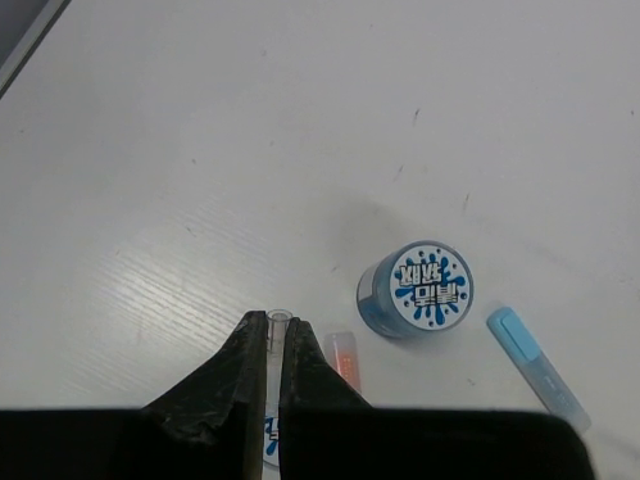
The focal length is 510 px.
Q: Is the blue marker at (x=536, y=367) at less than 700 millimeters from the camera? (yes/no)
A: yes
Q: Is the spot at pixel (x=598, y=25) at less than 230 millimeters from the camera? (yes/no)
A: no
Q: Is the spot at pixel (x=386, y=285) at less than 200 millimeters from the camera? (yes/no)
A: no
Q: Is the spot at pixel (x=12, y=203) at less than 700 millimeters from the camera? (yes/no)
A: yes
